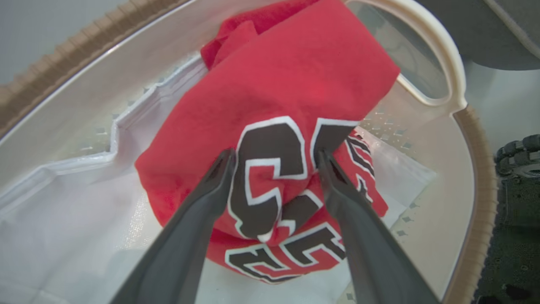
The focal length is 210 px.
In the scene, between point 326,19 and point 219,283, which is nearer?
point 326,19

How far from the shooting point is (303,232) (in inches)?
4.10

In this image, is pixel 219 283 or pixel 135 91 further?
pixel 219 283

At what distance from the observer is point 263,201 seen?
0.093 metres

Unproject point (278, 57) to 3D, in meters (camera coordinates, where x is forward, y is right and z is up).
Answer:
(0.098, 0.004, 0.042)

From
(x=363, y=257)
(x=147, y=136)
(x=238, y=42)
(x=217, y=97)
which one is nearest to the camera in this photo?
(x=363, y=257)

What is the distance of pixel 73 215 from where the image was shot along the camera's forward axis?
121 millimetres

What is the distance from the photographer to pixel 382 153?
0.600ft

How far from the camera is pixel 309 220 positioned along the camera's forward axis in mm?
103

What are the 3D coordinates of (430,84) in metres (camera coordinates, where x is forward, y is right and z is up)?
(0.138, 0.110, 0.042)

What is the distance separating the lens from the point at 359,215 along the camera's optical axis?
0.069 metres

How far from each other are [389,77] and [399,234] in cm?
12.9

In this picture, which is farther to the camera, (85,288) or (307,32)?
(85,288)

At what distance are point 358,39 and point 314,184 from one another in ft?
0.249

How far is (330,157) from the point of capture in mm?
95

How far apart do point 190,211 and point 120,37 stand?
0.092 m

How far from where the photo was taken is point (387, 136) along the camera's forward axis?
0.597ft

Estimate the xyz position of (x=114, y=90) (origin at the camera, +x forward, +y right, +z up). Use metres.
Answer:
(0.114, -0.088, 0.031)

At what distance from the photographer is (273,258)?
10.7cm

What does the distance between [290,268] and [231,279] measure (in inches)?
3.01

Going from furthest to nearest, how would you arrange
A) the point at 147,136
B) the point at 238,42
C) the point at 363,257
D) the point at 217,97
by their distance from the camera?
the point at 147,136 > the point at 238,42 > the point at 217,97 > the point at 363,257

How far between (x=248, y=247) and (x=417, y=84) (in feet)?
0.508

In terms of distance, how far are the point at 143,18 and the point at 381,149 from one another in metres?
0.196
